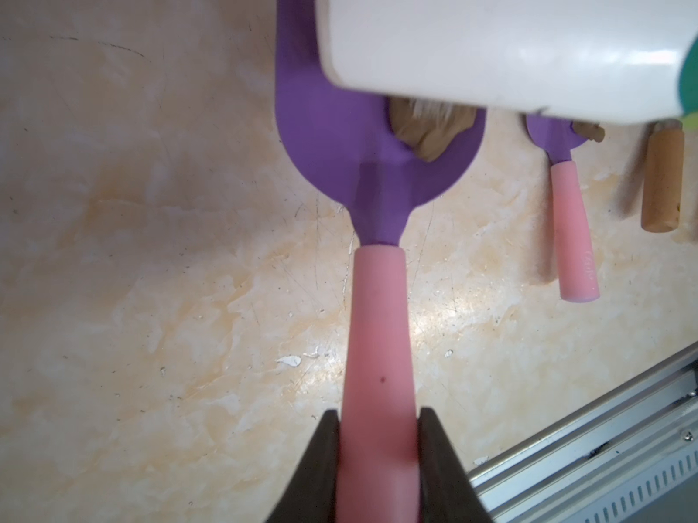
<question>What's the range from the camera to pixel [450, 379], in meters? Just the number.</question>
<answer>0.243</answer>
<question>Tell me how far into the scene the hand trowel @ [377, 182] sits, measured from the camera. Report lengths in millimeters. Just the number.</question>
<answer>104</answer>
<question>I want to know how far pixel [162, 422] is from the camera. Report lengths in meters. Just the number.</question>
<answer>0.222</answer>
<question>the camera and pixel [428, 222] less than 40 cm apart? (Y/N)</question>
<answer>Y</answer>
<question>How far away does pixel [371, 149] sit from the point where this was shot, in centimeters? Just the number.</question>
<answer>10.5</answer>
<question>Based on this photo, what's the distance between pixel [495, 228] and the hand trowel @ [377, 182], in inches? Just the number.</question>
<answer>6.6</answer>
